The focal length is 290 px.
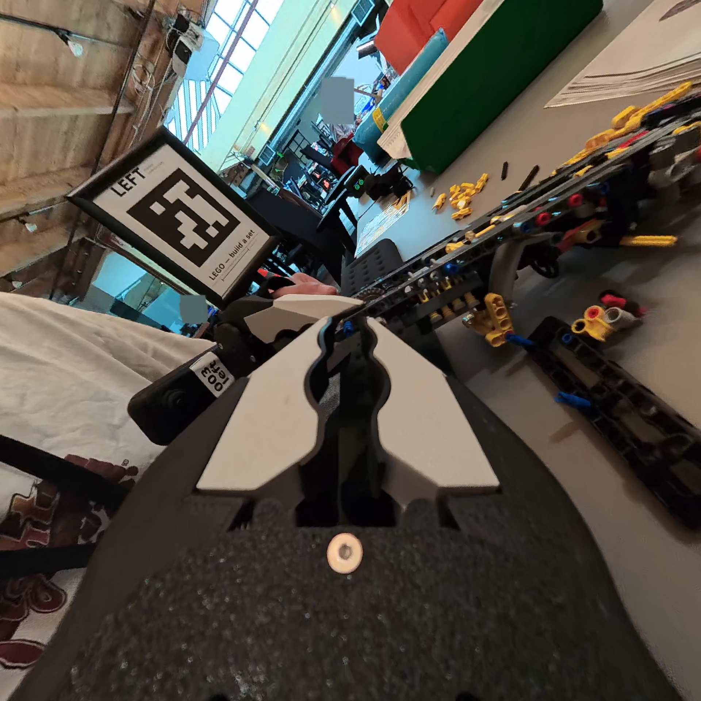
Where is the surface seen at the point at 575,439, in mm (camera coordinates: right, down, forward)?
(106, 42, 138)

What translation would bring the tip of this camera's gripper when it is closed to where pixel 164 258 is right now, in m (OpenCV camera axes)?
(-0.365, -0.165, 0.426)

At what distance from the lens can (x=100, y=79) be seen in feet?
12.300

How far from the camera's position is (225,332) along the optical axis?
0.244 m

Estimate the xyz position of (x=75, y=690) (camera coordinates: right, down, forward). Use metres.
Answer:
(-0.035, 0.043, 0.037)

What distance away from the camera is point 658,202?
0.560 feet

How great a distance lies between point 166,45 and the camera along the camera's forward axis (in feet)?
11.469

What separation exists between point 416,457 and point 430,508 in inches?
0.48

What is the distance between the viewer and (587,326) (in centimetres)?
14.5

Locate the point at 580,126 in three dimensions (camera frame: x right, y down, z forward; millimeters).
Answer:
(216, -210, 277)

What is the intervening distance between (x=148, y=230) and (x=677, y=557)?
74.8cm

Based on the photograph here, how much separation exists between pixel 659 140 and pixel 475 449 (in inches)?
6.89

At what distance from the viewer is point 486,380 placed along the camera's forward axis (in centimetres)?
19.4

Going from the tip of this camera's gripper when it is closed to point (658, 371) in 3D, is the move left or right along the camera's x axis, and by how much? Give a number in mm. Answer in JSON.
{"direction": "right", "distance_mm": 137}

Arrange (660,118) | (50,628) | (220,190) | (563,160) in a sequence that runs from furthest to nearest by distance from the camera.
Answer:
(220,190) > (563,160) > (50,628) > (660,118)

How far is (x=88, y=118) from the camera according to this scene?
3893mm

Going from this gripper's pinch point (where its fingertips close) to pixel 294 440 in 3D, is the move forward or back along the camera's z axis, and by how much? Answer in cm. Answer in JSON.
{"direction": "back", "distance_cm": 7.8}

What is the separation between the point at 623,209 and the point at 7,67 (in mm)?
5022

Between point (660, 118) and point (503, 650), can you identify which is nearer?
point (503, 650)

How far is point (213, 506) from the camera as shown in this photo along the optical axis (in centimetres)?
6.0

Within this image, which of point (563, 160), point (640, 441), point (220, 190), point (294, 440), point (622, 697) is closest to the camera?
point (622, 697)

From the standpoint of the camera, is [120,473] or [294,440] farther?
[120,473]

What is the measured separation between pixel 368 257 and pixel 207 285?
37.1 cm

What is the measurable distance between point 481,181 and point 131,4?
5.058 meters

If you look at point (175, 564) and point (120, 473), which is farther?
point (120, 473)

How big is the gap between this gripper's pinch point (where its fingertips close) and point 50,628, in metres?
0.281

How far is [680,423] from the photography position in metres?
0.105
